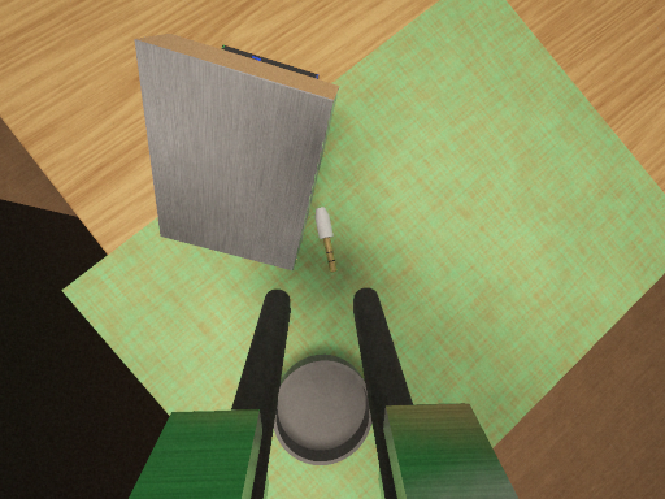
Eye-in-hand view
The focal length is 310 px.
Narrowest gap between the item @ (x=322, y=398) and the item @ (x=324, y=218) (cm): 7.0
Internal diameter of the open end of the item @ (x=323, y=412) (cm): 7.4
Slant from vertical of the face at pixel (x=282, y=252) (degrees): 46
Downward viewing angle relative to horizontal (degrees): 84
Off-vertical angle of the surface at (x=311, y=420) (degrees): 90
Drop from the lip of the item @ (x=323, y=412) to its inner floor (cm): 1.5
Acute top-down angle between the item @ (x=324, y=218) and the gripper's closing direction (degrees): 79
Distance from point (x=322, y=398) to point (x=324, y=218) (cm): 15.0
